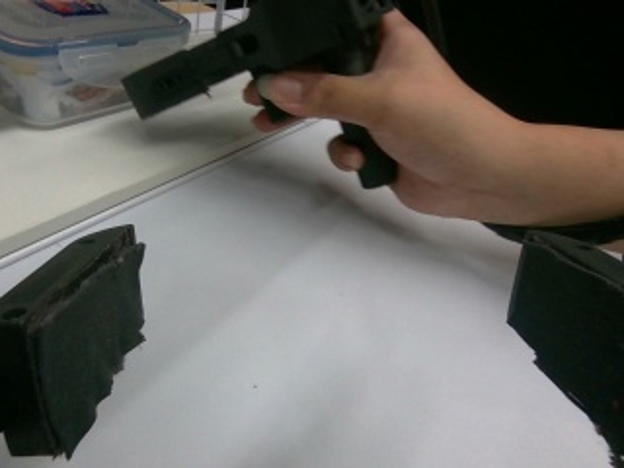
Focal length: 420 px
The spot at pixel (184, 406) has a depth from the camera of 6.1 inches.
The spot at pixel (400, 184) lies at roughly 9.5 inches from the camera.
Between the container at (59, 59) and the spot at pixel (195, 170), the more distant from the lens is the spot at pixel (195, 170).
